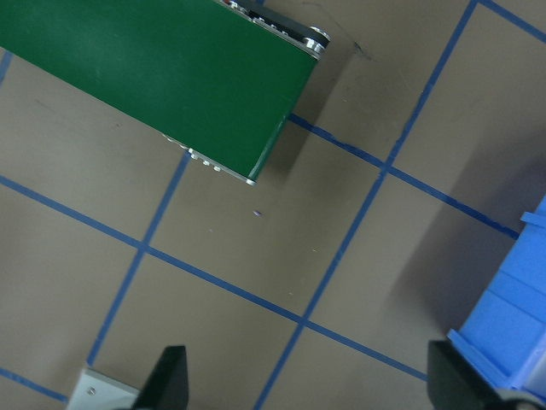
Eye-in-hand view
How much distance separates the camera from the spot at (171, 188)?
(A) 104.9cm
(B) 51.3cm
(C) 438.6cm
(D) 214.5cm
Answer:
B
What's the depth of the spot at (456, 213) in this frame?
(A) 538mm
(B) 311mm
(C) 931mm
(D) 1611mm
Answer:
A
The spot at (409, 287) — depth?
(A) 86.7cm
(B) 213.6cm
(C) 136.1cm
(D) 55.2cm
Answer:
D
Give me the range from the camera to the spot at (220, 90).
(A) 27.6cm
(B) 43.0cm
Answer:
B
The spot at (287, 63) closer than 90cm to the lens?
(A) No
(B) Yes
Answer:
B
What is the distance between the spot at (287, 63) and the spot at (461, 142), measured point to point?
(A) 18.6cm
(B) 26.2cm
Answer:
B
